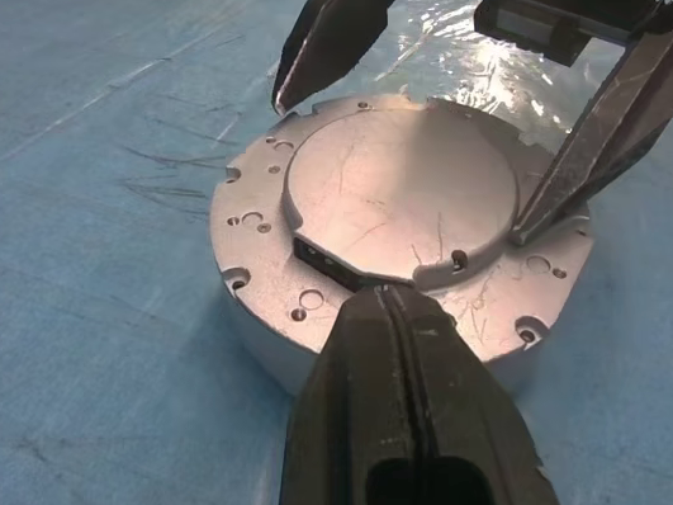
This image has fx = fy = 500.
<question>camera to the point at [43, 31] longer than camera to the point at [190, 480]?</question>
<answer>Yes</answer>
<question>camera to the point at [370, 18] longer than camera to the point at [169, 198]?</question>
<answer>No</answer>
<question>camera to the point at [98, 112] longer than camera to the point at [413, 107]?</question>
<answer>Yes</answer>
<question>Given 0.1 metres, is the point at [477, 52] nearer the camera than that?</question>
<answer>No</answer>
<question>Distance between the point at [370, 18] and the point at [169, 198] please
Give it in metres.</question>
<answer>0.093</answer>
